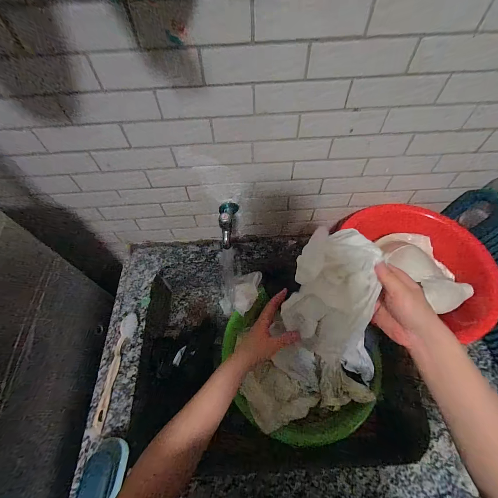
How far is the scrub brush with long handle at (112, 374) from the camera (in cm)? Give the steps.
Edges: (133, 313), (93, 430)
Actual span ≈ 27.2 cm
Span in the image = √((133 − 93)² + (430 − 313)²) = 124 px
Focal length ≈ 260 px
Depth = focal length × actual span / span in the image = 260 × 27.2 / 124 = 57.0 cm
